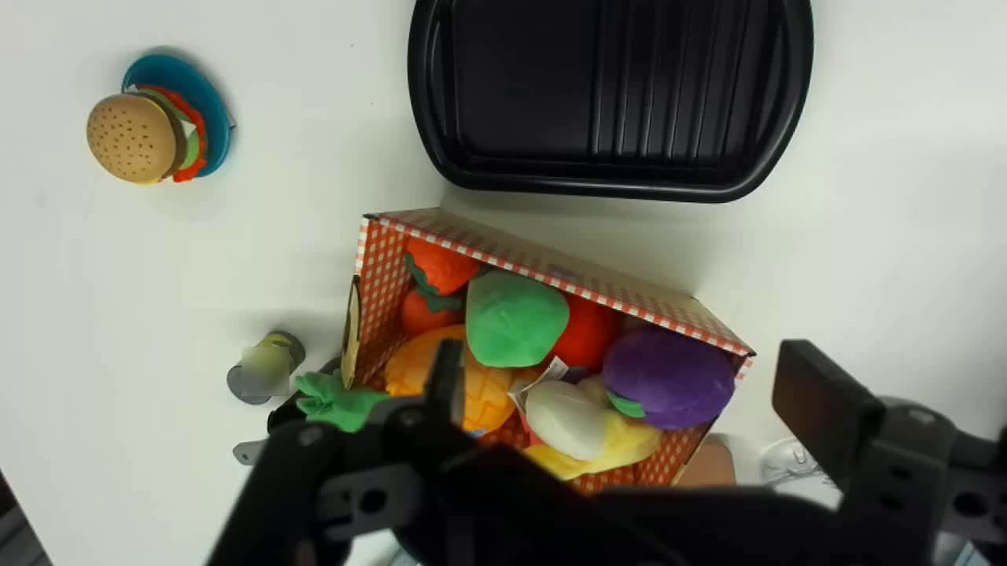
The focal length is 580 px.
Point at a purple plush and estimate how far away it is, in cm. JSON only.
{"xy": [669, 374], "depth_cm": 36.3}
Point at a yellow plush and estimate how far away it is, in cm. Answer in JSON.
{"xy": [631, 435], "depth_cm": 39.7}
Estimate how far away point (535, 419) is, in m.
0.388
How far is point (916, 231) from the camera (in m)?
0.406
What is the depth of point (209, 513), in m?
0.723
